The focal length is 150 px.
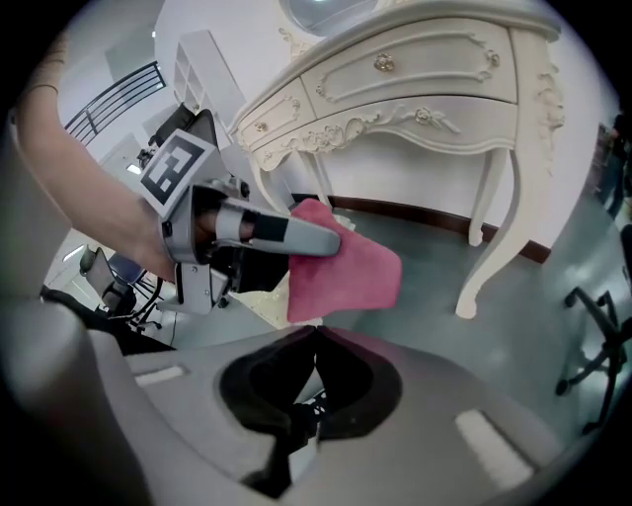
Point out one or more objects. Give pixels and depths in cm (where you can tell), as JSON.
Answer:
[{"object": "cloth", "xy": [346, 272], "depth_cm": 13.5}, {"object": "dresser", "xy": [415, 80]}]

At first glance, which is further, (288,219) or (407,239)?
(407,239)

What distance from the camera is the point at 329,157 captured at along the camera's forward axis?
0.865 meters

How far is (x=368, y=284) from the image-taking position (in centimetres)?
13.4

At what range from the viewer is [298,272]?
0.138 meters

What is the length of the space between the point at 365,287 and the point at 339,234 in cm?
5.6

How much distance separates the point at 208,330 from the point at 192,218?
41.73 inches

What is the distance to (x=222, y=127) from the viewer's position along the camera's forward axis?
844mm

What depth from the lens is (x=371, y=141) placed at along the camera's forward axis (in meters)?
0.628

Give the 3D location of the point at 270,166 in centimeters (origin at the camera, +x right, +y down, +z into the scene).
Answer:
(-18.8, -32.9, 53.0)

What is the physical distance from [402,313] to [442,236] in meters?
0.474

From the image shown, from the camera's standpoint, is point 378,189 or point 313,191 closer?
point 378,189

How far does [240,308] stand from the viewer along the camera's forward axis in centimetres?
78.0

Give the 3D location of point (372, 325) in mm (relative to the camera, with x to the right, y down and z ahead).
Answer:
(222, 307, 539)

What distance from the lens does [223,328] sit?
73.3cm

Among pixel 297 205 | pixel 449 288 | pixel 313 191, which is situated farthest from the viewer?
pixel 297 205

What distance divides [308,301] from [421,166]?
0.780 meters

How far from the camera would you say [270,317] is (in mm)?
660
